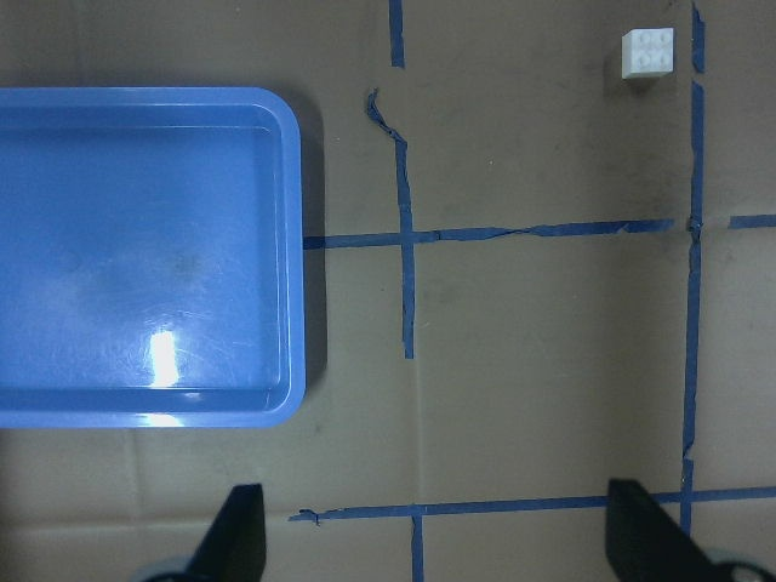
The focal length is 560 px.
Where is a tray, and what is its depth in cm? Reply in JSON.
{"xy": [152, 303], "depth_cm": 46.8}
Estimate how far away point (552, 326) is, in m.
0.475
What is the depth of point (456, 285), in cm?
46.9
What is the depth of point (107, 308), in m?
0.468
